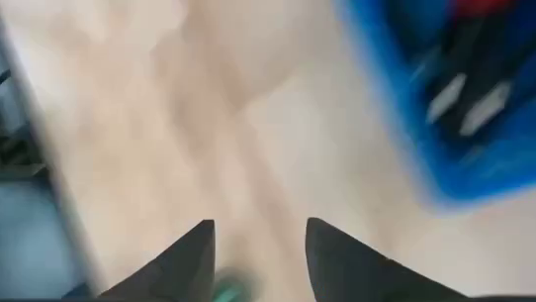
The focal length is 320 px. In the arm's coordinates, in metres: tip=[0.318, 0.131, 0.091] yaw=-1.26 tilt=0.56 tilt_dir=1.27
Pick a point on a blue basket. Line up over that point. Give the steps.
Blue basket: at (508, 165)
Where the gripper would land: (323, 199)
Gap right in the picture ≈ 0.081 m
Gap up in the picture ≈ 0.022 m
Picture right, in the arm's axes = (cos(yaw), sin(yaw)) = (cos(-1.26), sin(-1.26)) = (0.306, -0.952)
Picture up, in the arm's axes = (-sin(yaw), cos(yaw)) = (0.952, 0.306)
Move = gap right * picture right + gap up * picture up = 0.081 * (0.306, -0.952) + 0.022 * (0.952, 0.306) = (0.046, -0.070) m
Target = tip + move = (0.318, 0.131) + (0.046, -0.070) = (0.364, 0.061) m
Length of the move = sqrt(0.046^2 + (-0.070)^2) = 0.084 m
Lined up already (within 0.02 m)? 0.084 >= 0.02, so no
